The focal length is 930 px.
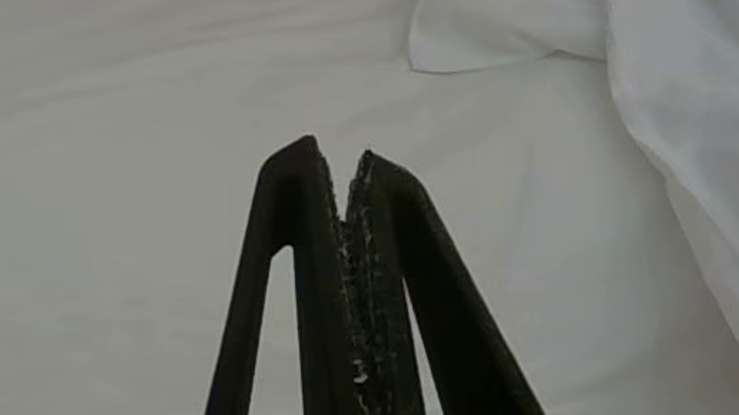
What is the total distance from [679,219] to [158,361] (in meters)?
0.192

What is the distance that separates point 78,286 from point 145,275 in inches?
0.99

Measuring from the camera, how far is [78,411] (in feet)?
1.068

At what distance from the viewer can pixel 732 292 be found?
318 mm

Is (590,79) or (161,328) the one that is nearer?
(161,328)

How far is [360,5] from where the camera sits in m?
0.439

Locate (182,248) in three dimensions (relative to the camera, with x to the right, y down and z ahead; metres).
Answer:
(-0.071, 0.016, 0.342)

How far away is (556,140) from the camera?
36.6 centimetres

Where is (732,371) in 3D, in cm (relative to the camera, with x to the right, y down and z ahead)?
(12.1, 5.6, 32.5)

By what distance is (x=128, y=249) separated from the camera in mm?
339

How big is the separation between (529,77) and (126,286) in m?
0.181

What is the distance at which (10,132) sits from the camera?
36.1cm

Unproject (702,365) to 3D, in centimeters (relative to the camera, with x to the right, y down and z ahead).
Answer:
(11.0, 5.4, 32.4)

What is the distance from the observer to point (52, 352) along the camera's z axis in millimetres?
328

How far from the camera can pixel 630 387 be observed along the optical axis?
0.332m

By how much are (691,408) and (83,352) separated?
0.691 feet

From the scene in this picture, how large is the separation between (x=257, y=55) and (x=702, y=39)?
17.7cm

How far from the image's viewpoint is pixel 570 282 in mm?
343

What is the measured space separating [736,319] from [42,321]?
0.785ft
